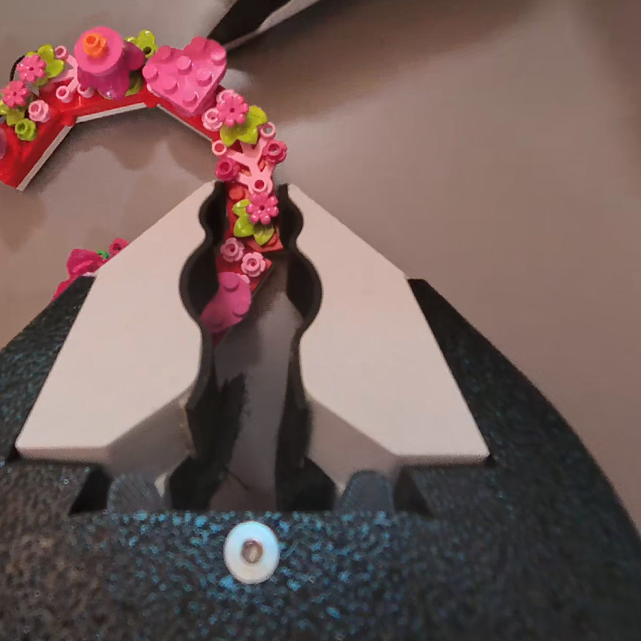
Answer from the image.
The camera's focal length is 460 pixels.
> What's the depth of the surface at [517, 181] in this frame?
Around 161 mm.
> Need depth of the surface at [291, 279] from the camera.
Around 106 mm.
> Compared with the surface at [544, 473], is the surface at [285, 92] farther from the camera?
Yes.
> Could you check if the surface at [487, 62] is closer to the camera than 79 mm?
No.
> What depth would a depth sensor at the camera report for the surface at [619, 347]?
Around 161 mm.
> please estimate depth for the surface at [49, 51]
Around 136 mm.
